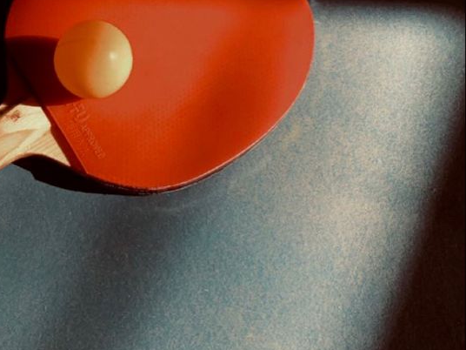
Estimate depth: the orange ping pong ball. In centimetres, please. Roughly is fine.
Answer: About 60 cm
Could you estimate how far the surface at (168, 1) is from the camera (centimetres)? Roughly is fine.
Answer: About 65 cm
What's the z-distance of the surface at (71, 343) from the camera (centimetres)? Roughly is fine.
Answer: About 63 cm
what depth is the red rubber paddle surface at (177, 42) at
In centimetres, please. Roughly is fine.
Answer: About 64 cm
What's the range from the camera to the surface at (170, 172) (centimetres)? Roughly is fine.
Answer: About 62 cm
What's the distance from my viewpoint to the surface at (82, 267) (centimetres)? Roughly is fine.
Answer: About 64 cm
